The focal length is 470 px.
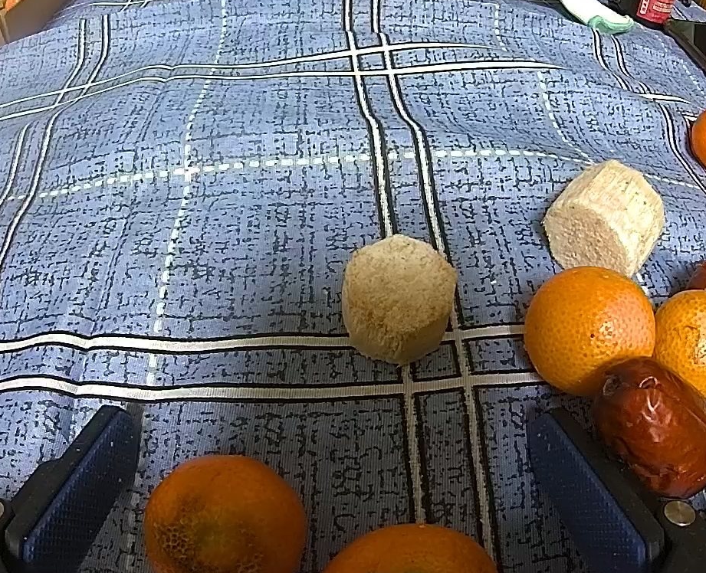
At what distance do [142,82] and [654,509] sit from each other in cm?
24.8

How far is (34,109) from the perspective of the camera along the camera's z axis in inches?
7.66

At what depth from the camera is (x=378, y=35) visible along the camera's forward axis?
0.732 feet

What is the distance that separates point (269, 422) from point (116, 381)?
0.147 feet

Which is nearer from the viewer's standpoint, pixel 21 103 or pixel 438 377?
pixel 438 377

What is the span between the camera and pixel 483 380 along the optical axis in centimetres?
12.1

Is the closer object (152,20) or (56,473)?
(56,473)

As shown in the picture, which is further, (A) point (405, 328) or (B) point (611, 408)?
(A) point (405, 328)

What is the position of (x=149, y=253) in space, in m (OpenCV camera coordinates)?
(-0.065, -0.010, 0.141)

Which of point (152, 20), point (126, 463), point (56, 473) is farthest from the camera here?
point (152, 20)

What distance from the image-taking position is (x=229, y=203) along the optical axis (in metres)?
0.155

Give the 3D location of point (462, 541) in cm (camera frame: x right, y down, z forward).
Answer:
(2.1, 4.8, 7.8)

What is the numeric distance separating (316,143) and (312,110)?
2.3 centimetres

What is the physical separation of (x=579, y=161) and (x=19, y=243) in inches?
8.60

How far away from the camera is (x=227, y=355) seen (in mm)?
123

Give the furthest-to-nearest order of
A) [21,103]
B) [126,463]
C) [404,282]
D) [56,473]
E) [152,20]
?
[152,20]
[21,103]
[404,282]
[126,463]
[56,473]

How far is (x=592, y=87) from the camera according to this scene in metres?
0.198

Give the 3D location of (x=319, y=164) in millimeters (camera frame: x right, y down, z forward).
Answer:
(-12, -44, 164)

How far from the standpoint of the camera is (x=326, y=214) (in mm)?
154

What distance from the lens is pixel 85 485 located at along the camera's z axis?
3.02 inches

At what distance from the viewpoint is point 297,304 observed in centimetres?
13.3

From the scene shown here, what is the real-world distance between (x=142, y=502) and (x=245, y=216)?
0.095 meters

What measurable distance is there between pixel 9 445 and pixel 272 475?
8.1 cm
